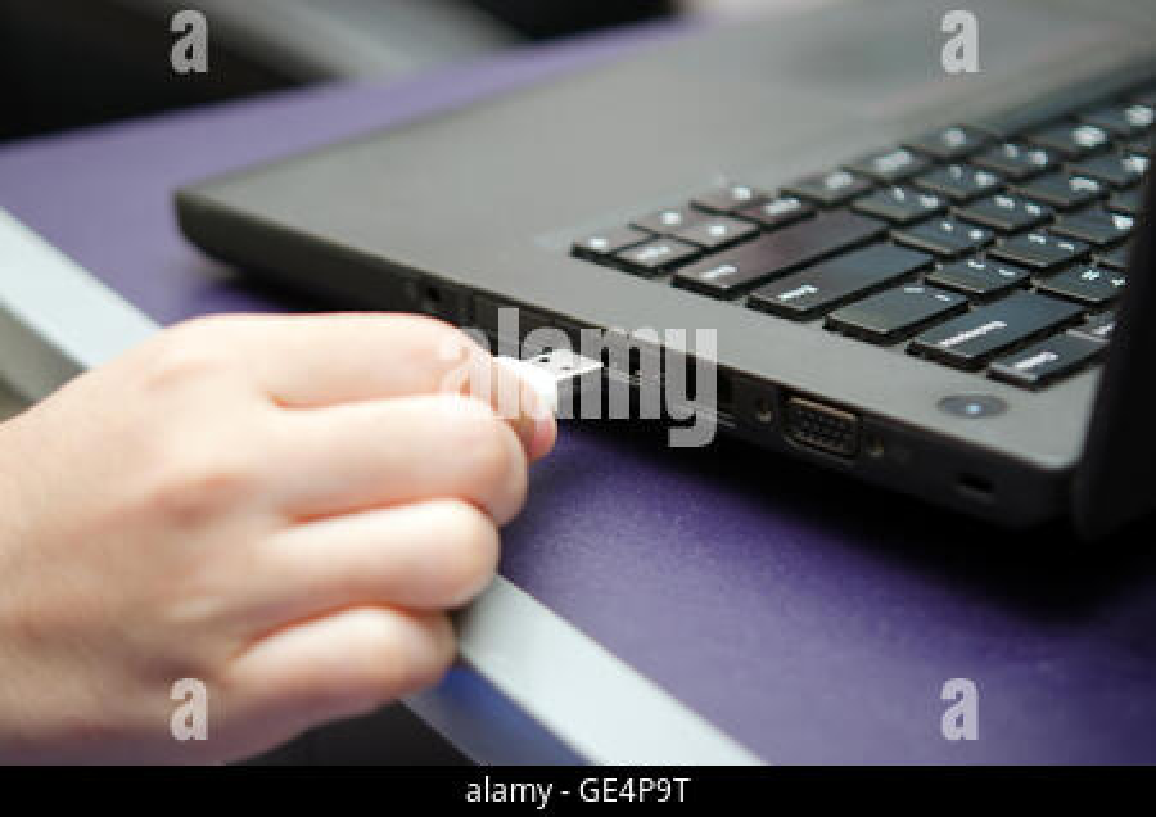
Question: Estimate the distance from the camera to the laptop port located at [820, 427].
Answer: 393 mm

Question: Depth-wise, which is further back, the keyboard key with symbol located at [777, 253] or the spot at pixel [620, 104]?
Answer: The spot at pixel [620, 104]

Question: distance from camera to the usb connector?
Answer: 422 mm

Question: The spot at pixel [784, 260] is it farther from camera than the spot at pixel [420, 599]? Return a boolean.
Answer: True

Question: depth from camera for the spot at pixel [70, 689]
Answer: 395 mm

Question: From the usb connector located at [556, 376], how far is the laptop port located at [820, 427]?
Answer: 57 mm

